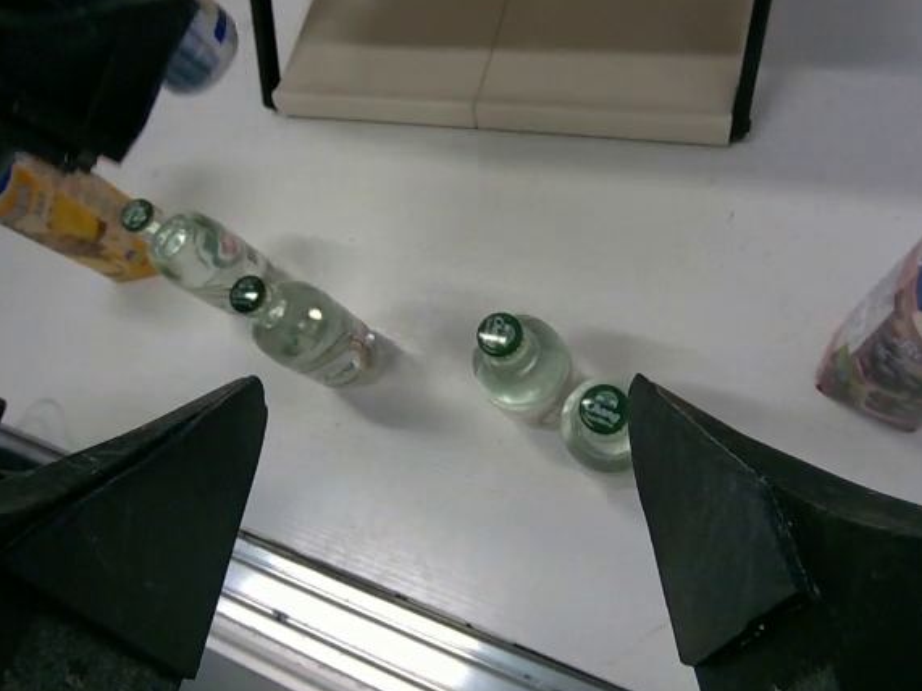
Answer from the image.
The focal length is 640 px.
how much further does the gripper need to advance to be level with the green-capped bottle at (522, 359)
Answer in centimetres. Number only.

14

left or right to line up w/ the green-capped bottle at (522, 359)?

right

